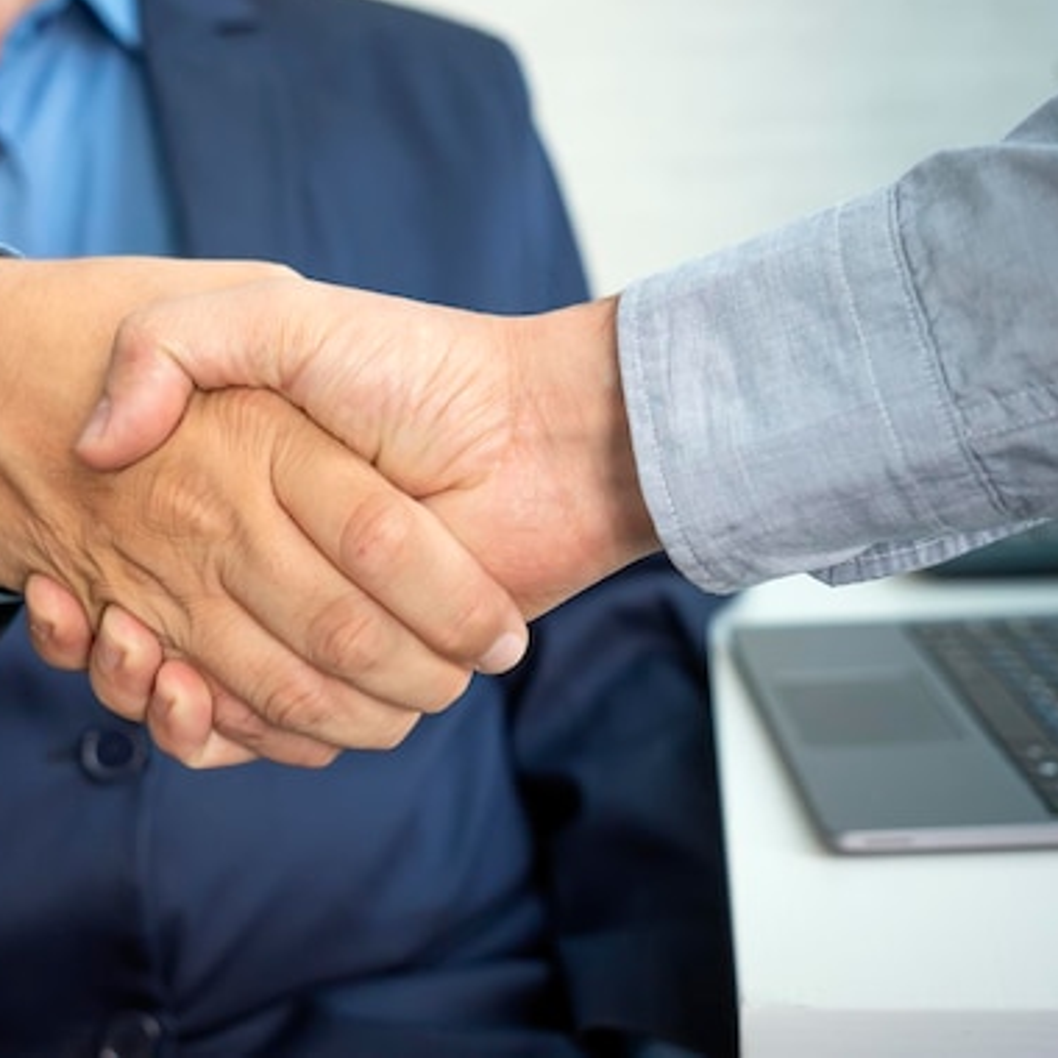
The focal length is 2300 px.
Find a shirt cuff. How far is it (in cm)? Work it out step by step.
Pixel: (794, 410)
Edges: (741, 246), (853, 580)
Size in the image = √((853 − 741)² + (580 − 246)²) = 352 px
Actual size ≈ 10.3 cm
Distance = focal length × actual size / size in the image = 2300 × 10.3 / 352 = 67.3 cm
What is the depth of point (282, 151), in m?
0.97
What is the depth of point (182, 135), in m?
0.96
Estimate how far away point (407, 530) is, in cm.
71.4
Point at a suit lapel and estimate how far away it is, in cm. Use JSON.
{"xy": [215, 104], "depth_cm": 97.8}
